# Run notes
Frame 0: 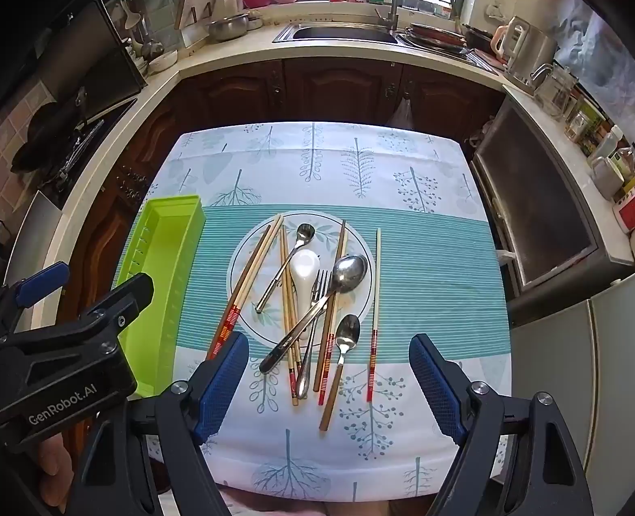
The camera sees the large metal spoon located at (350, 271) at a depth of 33.6 centimetres.
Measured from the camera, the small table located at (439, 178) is 41.5 centimetres away.
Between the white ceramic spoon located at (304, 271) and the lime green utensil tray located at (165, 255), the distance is 23.6 centimetres.
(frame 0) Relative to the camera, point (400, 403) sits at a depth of 25.8 centimetres.
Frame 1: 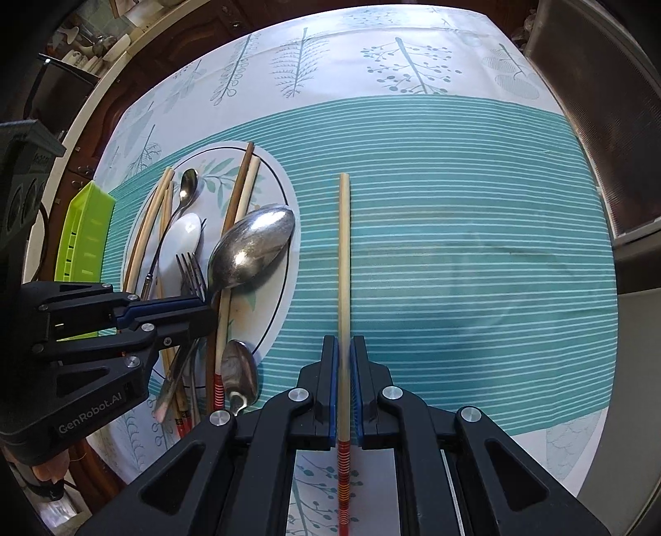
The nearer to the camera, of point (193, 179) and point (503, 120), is point (503, 120).
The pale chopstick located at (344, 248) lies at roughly 13.5 centimetres from the camera.
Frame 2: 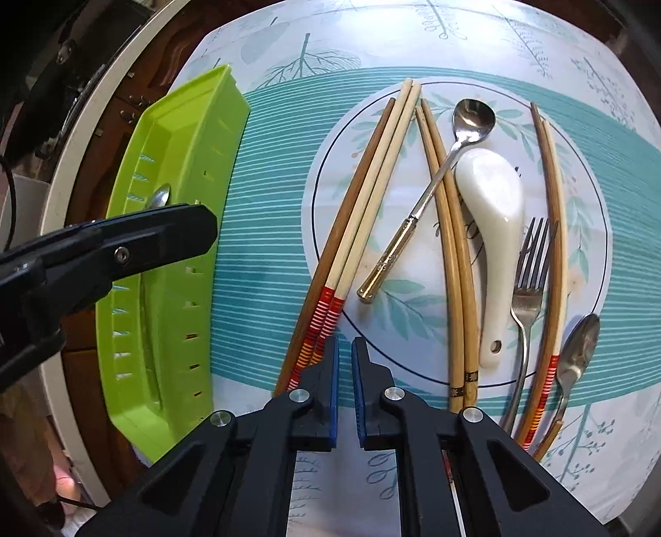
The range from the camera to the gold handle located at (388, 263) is 12.6 centimetres.
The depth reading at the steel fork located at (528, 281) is 10.9 centimetres.
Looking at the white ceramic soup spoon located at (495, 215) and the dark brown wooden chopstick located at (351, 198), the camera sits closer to the white ceramic soup spoon.
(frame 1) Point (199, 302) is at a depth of 13.8 centimetres.
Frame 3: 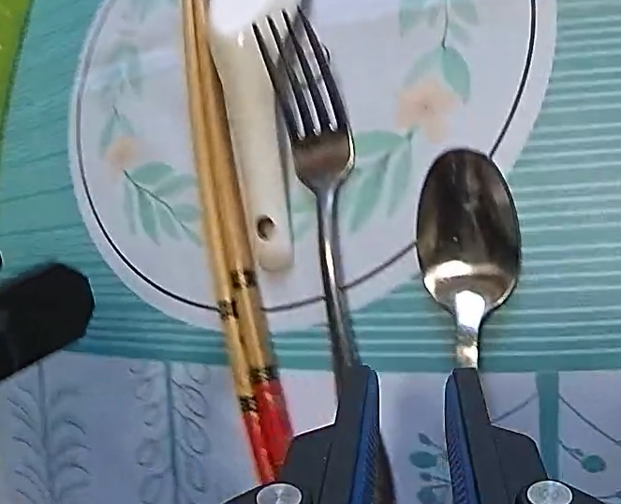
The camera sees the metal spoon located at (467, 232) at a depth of 14.6 centimetres.
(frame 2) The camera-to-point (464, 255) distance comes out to 11.5 centimetres.
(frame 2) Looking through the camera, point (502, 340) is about 10.8 centimetres away.
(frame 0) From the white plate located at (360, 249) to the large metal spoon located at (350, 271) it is 3.9 centimetres.
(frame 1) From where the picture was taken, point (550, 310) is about 10.9 centimetres away.
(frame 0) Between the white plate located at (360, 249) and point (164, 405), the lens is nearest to point (164, 405).
